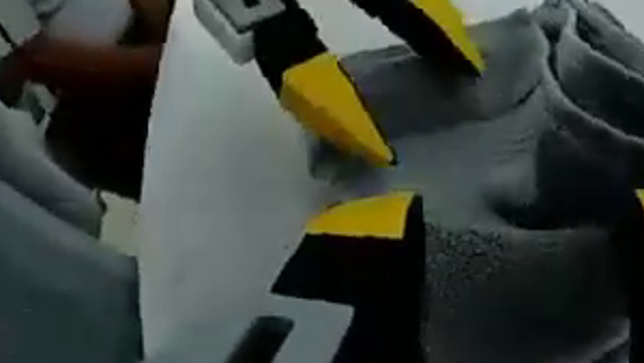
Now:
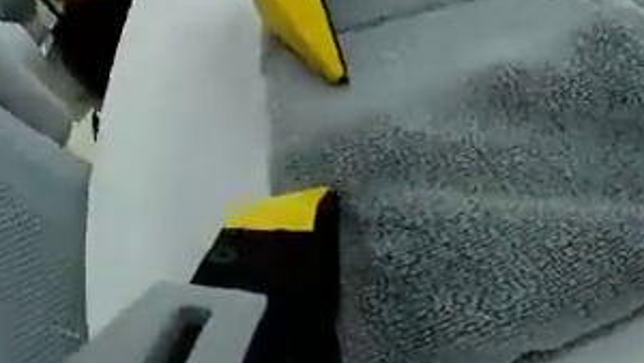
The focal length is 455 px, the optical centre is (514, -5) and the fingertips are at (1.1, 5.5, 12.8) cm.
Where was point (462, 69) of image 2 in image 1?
[486, 157]
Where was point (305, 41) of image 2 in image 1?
[346, 131]
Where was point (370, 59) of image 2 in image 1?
[411, 145]
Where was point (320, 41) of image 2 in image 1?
[362, 130]
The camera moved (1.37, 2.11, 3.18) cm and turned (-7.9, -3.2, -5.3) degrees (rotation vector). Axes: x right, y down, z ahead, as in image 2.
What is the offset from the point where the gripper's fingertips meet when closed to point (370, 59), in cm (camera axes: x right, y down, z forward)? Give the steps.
In image 1: (411, 145)
Lens distortion: small
With the camera's turn undone = (411, 145) rotated by (7.9, 3.2, 5.3) degrees = (430, 68)
Parallax in x = 430 - 370 = 60 px
Pixels from centre = 430 - 514 = -84 px
Depth = (focal length * move right - pixels from centre * move ahead) / parallax = (455 * 1.37 - (-84) * 3.18) / 60 = (623.35 - (-267.12)) / 60 = 890.47 / 60 = 14.8 cm
Right of the camera ~ -4.9 cm
Down from the camera ~ 2.2 cm
Offset = (right, down, depth) - fingertips = (-4.9, 2.2, 14.8) - (1.1, 5.5, 12.8) = (-6.0, -3.3, 2.0) cm
Between the fingers? no
